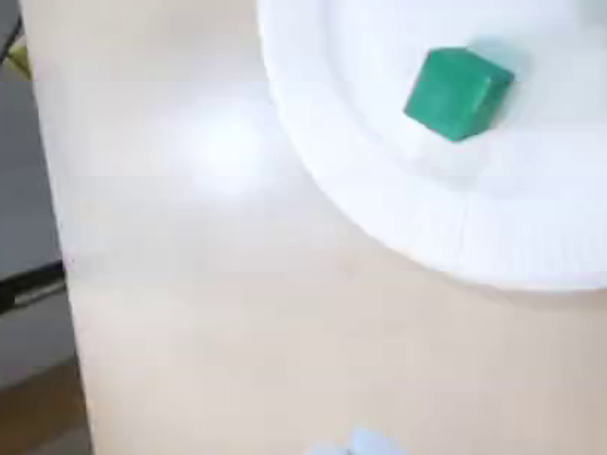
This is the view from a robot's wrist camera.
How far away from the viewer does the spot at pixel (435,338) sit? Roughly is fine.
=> 22 cm
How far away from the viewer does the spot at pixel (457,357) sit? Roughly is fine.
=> 22 cm
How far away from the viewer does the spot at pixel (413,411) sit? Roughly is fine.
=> 23 cm
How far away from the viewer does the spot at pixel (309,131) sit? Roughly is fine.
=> 22 cm
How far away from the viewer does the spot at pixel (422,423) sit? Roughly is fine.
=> 23 cm
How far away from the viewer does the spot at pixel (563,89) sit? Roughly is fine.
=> 17 cm
